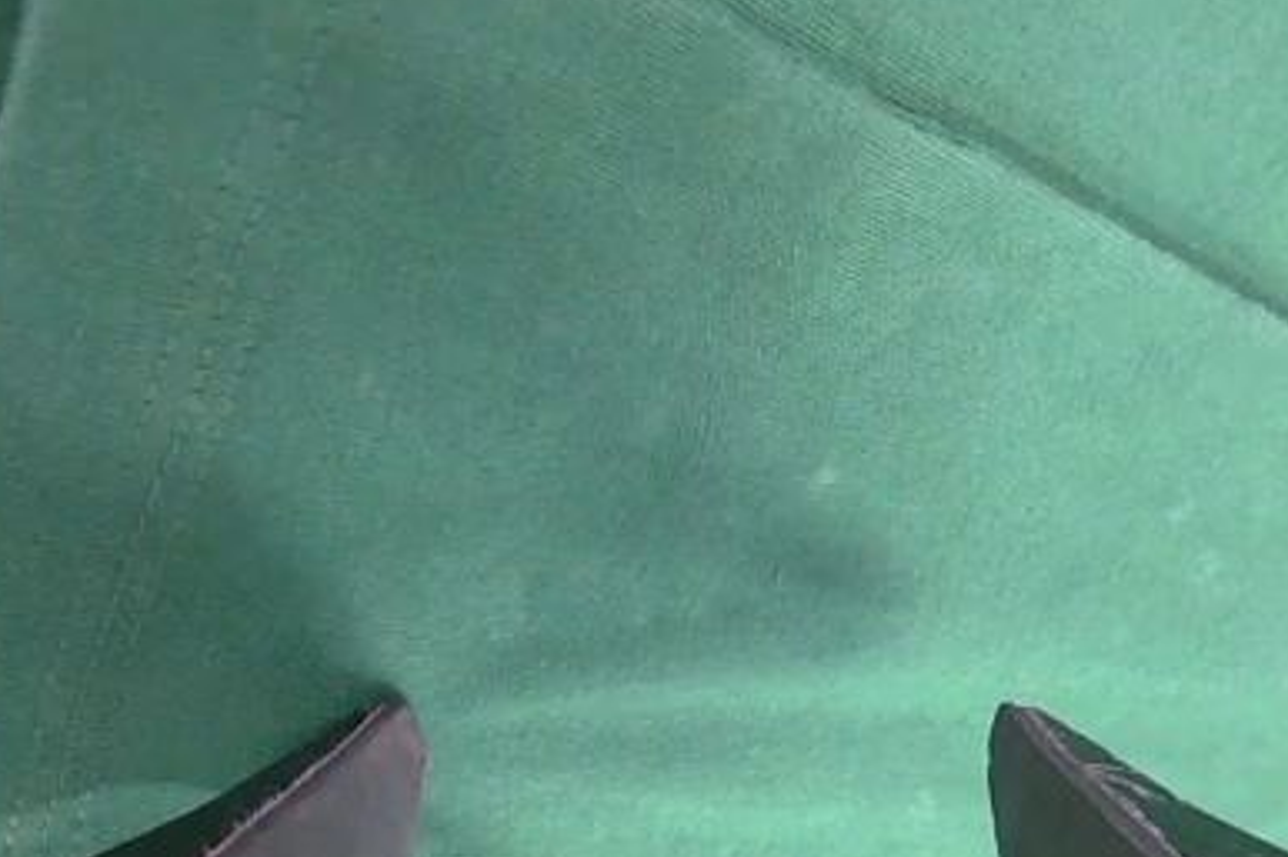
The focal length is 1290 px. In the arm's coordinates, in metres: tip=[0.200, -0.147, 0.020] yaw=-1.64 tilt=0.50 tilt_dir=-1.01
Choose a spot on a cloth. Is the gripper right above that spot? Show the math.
Cloth: pixel (735, 428)
Spot straight below the gripper: (647, 682)
Offset right in the image ≈ 0.011 m
Offset up in the image ≈ 0.033 m
Image right, in the arm's axes = (cos(yaw), sin(yaw)) = (cos(-1.64), sin(-1.64)) = (-0.069, -0.998)
Image up, in the arm's axes = (-sin(yaw), cos(yaw)) = (0.998, -0.069)
Move = offset right × image right + offset up × image up = 0.011 × (-0.069, -0.998) + 0.033 × (0.998, -0.069) = (0.032, -0.013) m
New position = tip + move = (0.200, -0.147) + (0.032, -0.013) = (0.232, -0.160) m
Length of the move = √(0.032² + (-0.013)²) = 0.035 m
Lined up (within 0.02 m)? 0.035 ≥ 0.02, so no
